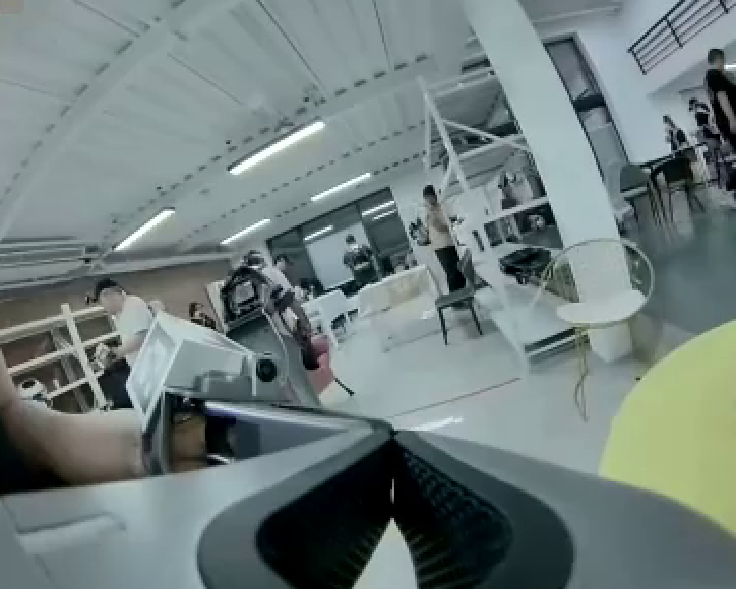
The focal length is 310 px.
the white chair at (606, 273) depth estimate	1.41 metres
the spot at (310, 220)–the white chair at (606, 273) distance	4.41 metres
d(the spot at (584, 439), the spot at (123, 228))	5.33 metres
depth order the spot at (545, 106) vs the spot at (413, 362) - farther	The spot at (413, 362)
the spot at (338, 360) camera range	3.91 metres
